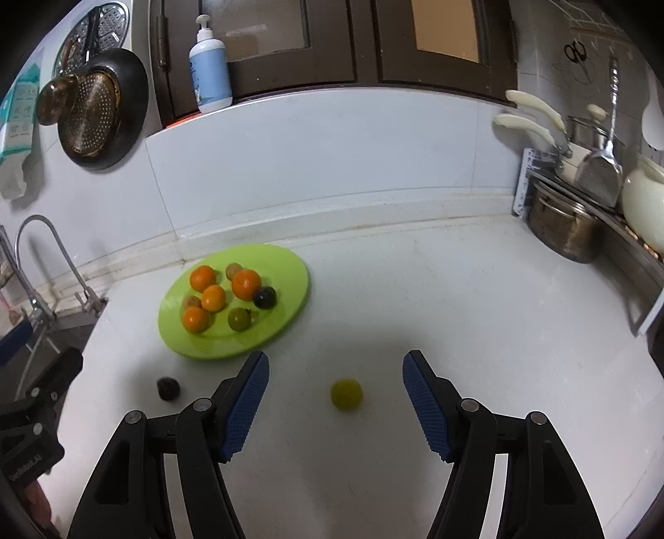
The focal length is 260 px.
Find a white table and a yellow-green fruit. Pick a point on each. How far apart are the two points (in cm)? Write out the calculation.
White table: pixel (457, 332), depth ~ 26.1 cm
Yellow-green fruit: pixel (347, 394), depth ~ 20.0 cm
Offset in the image plane ~ 13.2 cm
Depth offset = 26.1 - 20.0 = 6.1 cm
Total distance = sqrt(offset in the image plane**2 + depth offset**2) = sqrt(13.2**2 + 6.1**2) = 14.5 cm
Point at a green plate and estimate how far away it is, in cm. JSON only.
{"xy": [291, 299], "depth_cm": 30.1}
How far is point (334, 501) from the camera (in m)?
0.146
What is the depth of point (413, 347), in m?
0.253
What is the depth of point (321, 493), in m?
0.152
